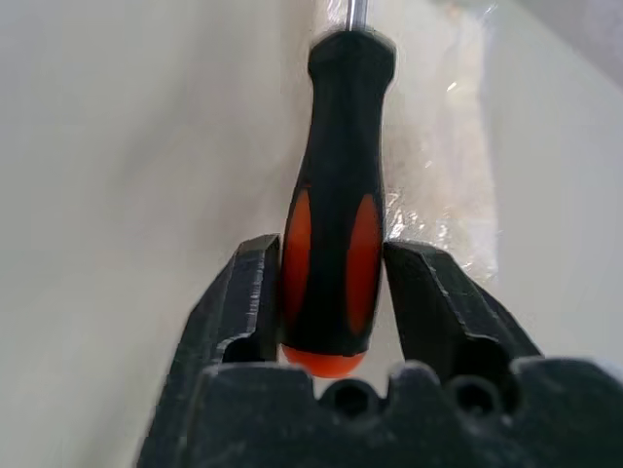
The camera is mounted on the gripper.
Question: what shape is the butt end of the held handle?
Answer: rounded, dome-like

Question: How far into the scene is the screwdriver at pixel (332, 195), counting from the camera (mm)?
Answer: 90

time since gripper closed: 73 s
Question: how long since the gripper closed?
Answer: 73 s

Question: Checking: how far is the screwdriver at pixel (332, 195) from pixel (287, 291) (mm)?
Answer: 25

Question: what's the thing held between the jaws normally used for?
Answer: turning screws

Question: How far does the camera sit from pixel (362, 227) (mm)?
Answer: 92

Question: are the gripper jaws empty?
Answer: no, they're holding something

